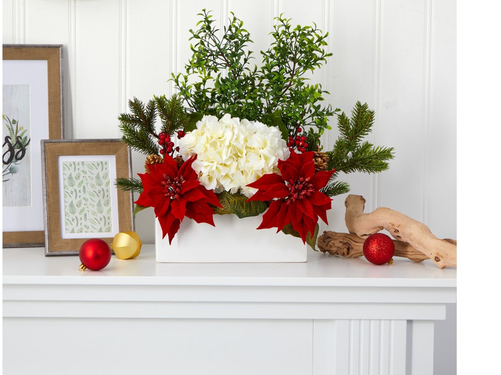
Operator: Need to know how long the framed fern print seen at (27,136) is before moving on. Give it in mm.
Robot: 449mm
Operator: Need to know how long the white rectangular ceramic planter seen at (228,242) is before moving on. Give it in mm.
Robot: 282mm
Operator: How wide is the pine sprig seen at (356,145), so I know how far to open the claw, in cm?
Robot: 13.0cm
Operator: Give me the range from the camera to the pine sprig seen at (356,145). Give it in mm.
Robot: 1110mm
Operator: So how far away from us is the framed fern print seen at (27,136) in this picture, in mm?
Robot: 1288mm
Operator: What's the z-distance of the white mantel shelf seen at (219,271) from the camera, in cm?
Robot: 100.9cm
